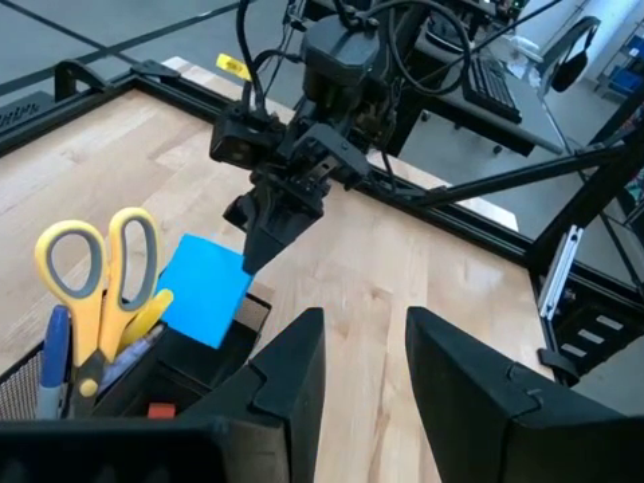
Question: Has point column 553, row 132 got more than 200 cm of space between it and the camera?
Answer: No

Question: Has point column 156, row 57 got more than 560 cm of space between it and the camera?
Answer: No

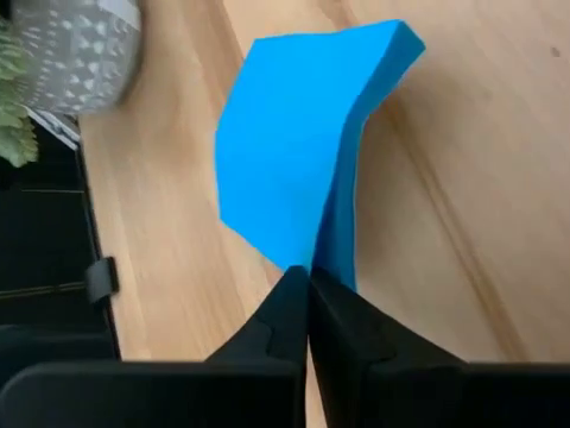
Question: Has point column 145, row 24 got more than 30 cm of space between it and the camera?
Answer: No

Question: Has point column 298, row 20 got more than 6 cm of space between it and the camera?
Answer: Yes

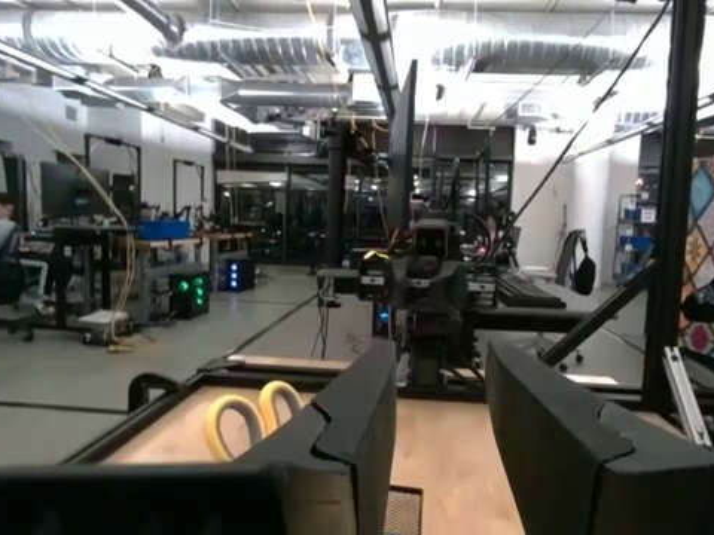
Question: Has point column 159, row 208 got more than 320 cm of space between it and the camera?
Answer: Yes

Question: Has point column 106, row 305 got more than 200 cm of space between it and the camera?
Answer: Yes

